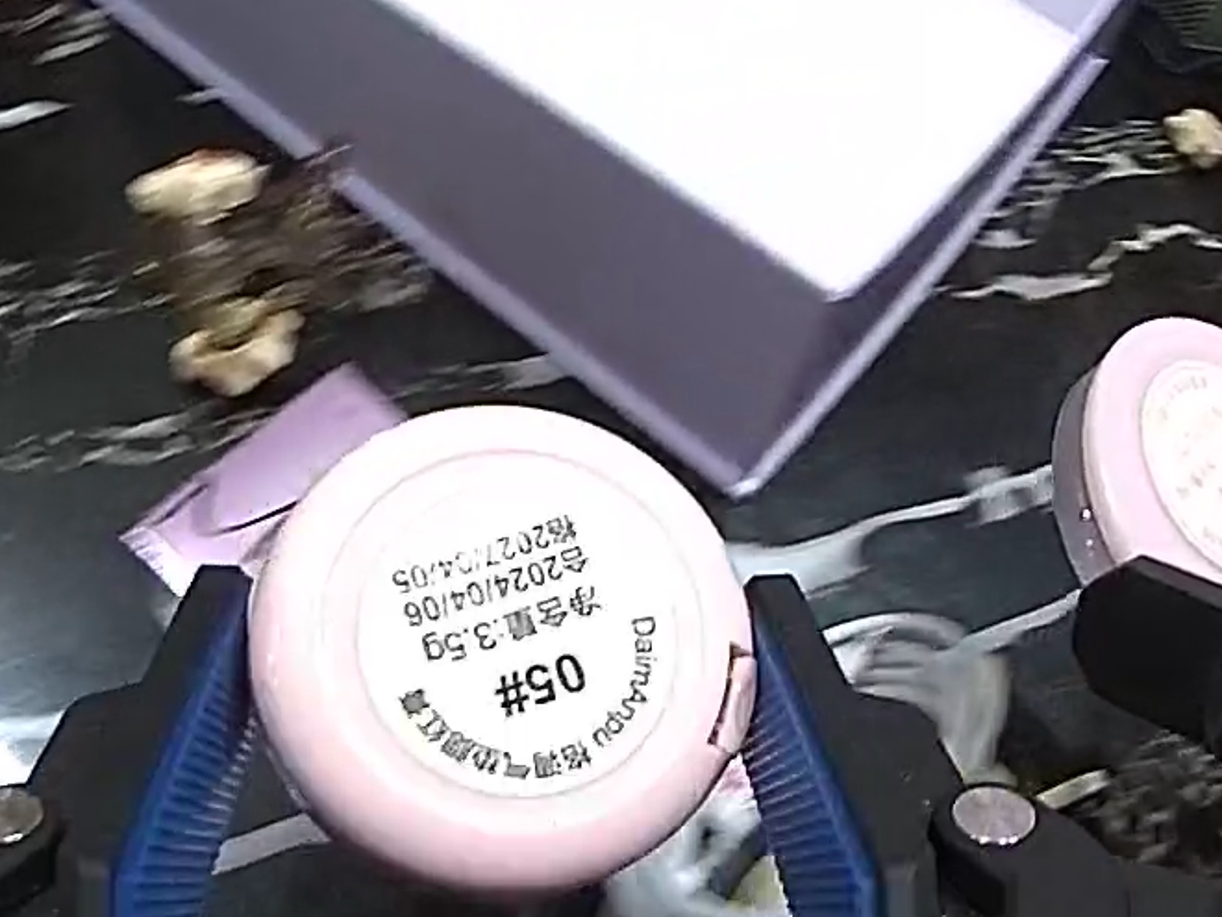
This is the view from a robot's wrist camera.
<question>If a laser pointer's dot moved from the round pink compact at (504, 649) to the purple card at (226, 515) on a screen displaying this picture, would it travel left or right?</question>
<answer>left</answer>
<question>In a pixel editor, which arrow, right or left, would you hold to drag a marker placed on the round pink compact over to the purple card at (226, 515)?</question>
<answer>left</answer>
